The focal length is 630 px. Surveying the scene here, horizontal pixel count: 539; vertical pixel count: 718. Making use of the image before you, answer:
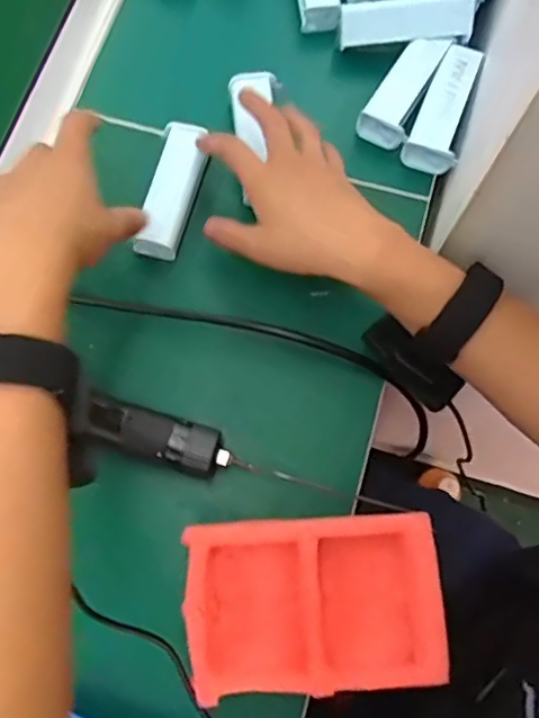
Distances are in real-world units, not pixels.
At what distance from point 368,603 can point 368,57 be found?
426mm

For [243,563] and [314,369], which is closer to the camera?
[243,563]

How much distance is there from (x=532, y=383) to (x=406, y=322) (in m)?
0.078

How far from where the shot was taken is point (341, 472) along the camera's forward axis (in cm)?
48.7

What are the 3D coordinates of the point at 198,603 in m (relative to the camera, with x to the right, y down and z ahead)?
(-0.041, 0.141, 0.360)

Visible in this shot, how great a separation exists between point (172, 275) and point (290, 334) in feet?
0.342

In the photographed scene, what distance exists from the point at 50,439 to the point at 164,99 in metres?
0.488

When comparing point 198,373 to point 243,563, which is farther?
point 198,373

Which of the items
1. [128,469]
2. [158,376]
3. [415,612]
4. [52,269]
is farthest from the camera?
[158,376]

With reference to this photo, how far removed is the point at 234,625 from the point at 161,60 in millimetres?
521

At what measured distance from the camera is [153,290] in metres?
0.460

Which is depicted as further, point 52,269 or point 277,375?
point 277,375

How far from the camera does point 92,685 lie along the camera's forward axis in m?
0.385

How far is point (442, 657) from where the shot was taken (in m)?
0.354

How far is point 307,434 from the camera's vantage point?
486 mm

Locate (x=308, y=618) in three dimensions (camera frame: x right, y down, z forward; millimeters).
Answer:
(23, 153, 373)

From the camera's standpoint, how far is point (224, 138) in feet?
1.430

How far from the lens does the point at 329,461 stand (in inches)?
19.14

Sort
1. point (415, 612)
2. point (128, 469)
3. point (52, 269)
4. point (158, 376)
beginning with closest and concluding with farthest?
1. point (52, 269)
2. point (415, 612)
3. point (128, 469)
4. point (158, 376)

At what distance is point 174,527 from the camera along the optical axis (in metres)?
0.431

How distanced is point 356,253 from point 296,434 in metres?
0.168

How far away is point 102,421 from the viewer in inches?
16.21

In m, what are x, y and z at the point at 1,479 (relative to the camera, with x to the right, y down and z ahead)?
(-0.104, 0.047, 0.237)
